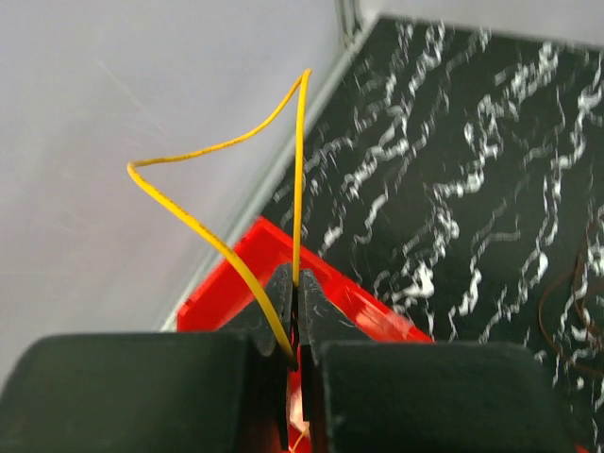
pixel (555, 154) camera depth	455 mm
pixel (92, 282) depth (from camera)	403 mm
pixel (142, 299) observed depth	478 mm
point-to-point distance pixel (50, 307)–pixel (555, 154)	604 mm
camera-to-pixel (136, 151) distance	387 mm
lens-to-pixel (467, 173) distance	471 mm
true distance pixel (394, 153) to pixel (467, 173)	99 mm
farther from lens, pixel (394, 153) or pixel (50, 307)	pixel (394, 153)
